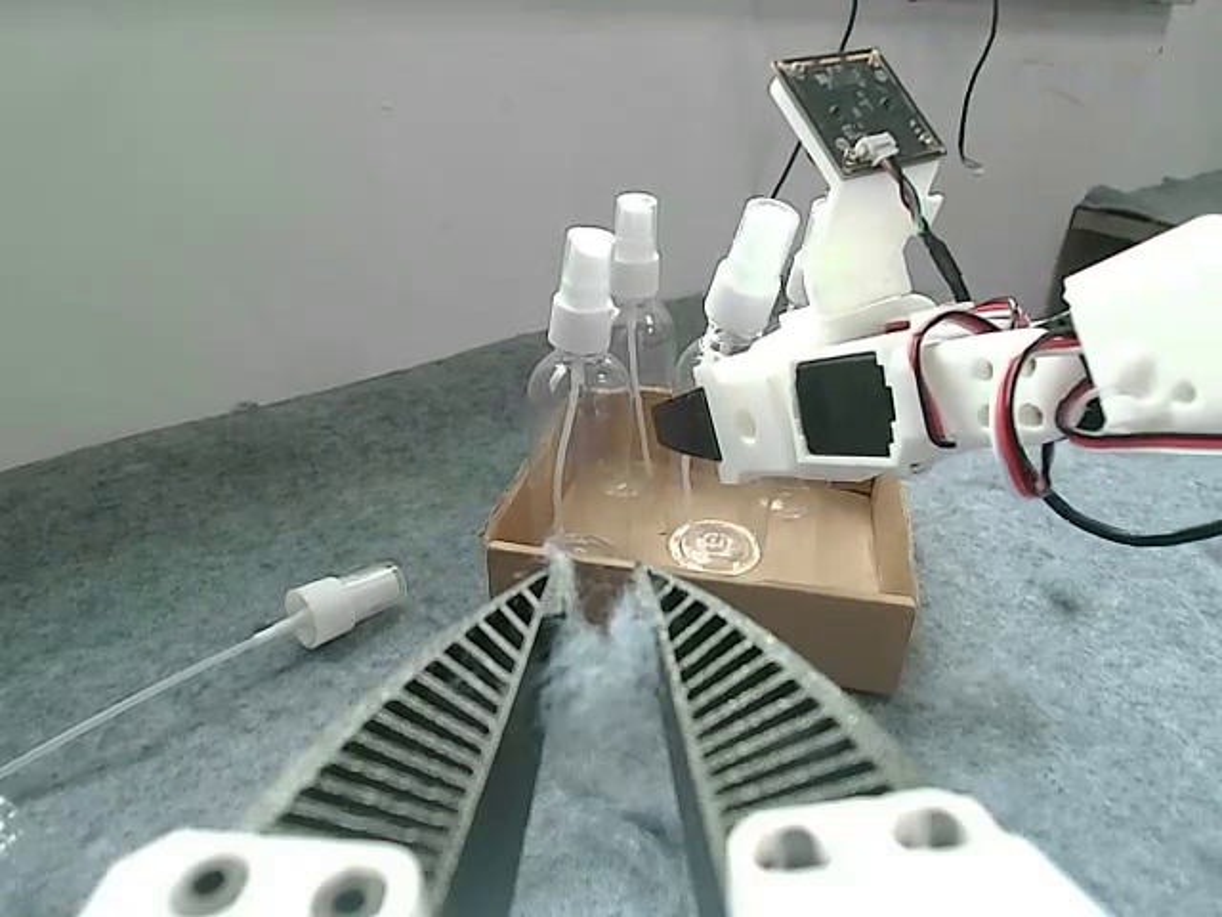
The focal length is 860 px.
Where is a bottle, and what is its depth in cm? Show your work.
Pixel: (579, 396)
Endpoints: (527, 394), (628, 390)
Apparent span = √((628 - 527)² + (394 - 390)²) = 101 px
True span ≈ 3.9 cm
Depth = focal length · true span / apparent span = 860 · 3.9 / 101 = 33.2 cm
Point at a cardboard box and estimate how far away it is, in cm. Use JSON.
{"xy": [833, 619], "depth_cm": 29.7}
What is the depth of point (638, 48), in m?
0.566
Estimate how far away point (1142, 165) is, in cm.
105.1
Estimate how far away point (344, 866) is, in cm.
7.5
